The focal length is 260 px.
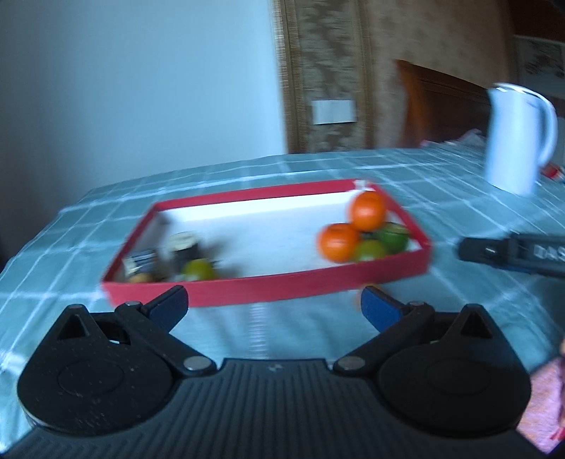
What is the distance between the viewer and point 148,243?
0.318 metres

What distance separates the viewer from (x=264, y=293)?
0.216 meters

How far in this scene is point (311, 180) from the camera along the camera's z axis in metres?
0.504

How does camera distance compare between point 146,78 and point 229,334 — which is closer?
point 229,334

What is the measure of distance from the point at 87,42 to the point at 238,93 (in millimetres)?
605

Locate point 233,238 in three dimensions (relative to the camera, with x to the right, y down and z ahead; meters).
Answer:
(-0.051, 0.017, 0.321)

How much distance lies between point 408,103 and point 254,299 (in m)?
1.220

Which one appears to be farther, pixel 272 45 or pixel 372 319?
pixel 272 45

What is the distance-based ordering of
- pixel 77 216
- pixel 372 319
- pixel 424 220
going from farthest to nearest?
pixel 77 216
pixel 424 220
pixel 372 319

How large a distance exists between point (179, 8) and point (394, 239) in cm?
95.8

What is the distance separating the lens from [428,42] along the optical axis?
101.9 centimetres

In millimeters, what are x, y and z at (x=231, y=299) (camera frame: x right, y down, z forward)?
(-37, 64, 218)

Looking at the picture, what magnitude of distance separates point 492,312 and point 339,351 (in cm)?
15.1

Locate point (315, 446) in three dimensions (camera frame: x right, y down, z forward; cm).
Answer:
(0.7, 4.1, 3.5)

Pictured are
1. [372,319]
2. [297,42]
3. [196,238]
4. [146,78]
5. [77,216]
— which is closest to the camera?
[372,319]

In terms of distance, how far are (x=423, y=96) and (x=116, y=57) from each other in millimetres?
1300

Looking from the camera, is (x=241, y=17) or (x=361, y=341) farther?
(x=241, y=17)

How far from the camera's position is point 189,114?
806 mm

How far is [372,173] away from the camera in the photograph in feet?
1.710

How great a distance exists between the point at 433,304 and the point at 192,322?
21.1 centimetres

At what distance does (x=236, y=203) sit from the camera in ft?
1.235

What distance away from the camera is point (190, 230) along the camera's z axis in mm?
349

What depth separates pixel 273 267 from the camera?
0.267 metres
